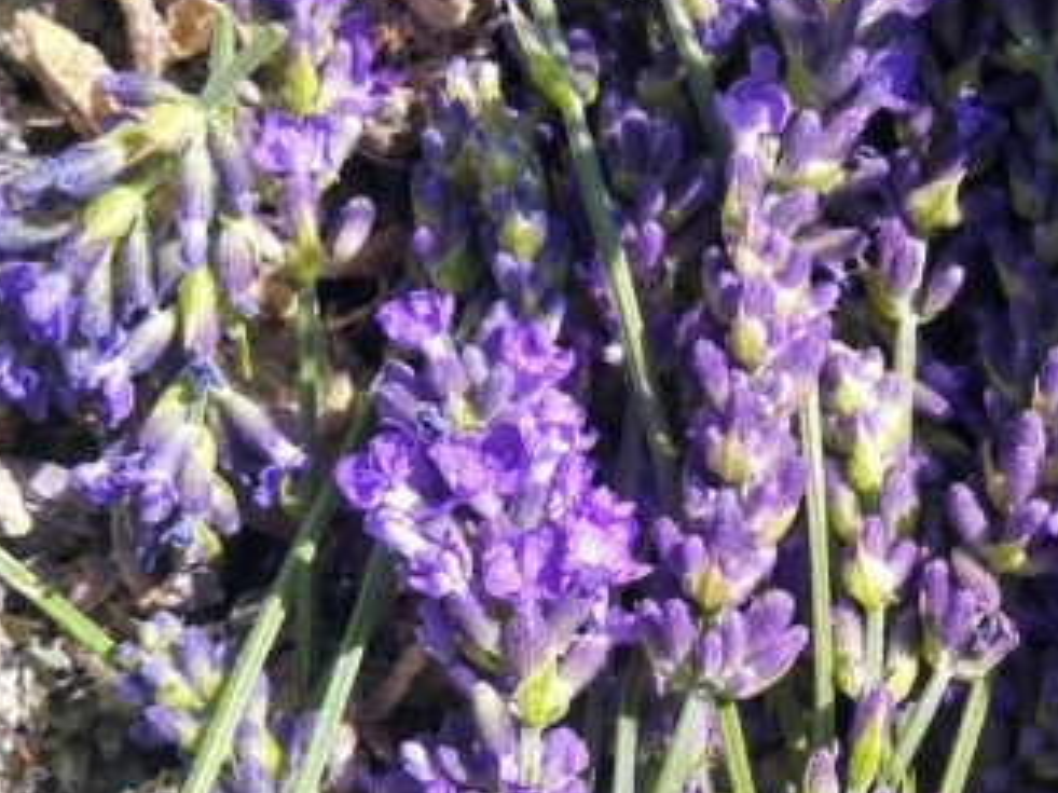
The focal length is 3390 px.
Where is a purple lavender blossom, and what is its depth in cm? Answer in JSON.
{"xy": [493, 503], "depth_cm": 25.8}
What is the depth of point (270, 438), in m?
0.272
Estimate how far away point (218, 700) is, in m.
0.266
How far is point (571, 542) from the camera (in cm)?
26.1
